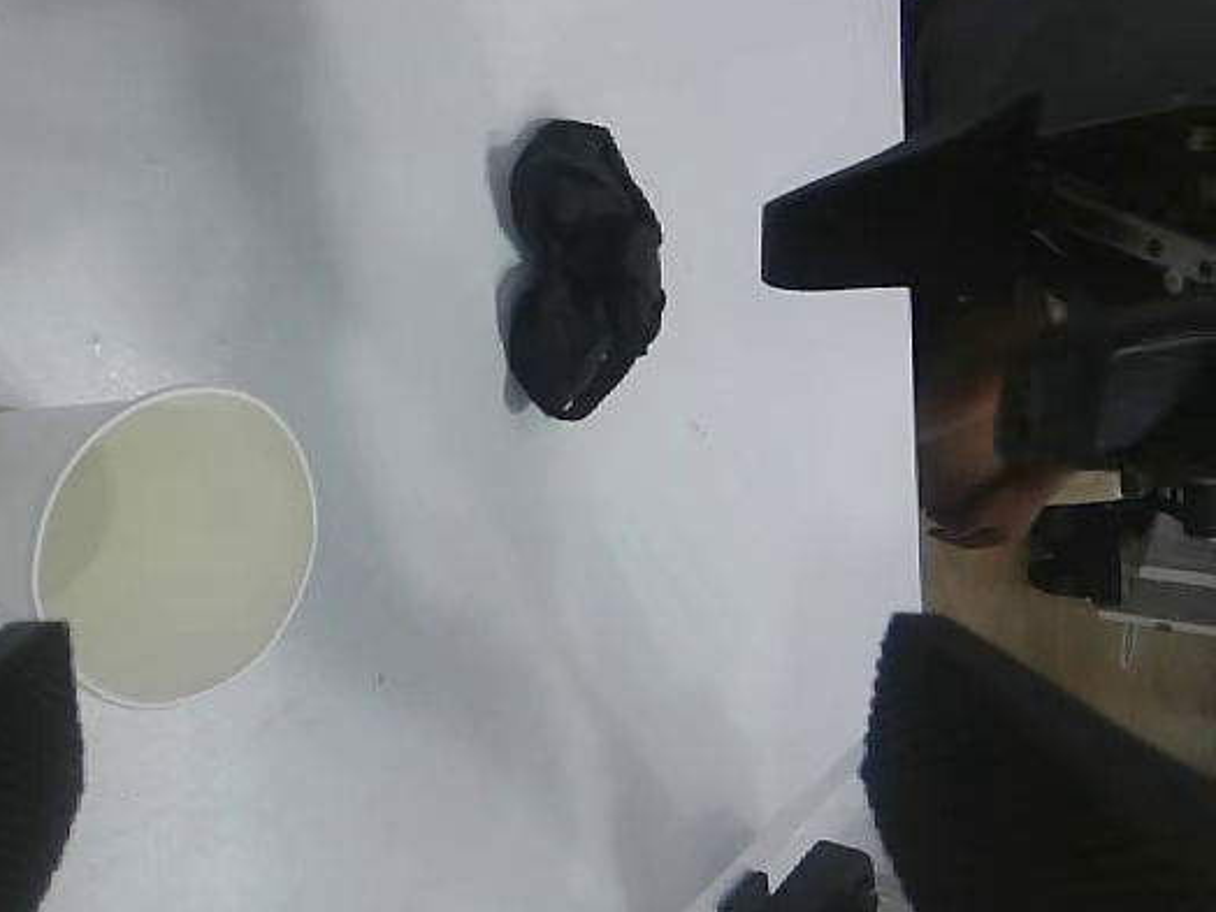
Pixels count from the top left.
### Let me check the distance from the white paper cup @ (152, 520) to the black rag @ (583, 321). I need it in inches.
7.7

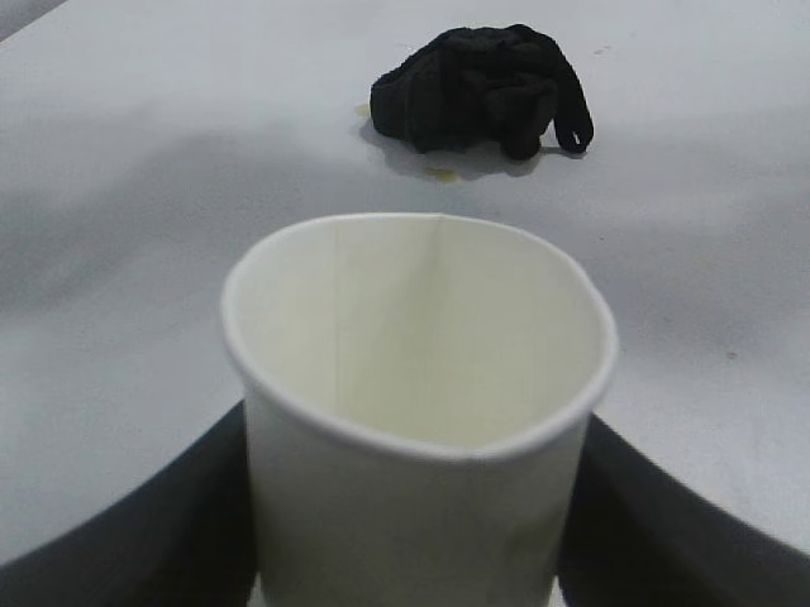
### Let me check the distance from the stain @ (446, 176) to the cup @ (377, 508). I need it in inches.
8.8

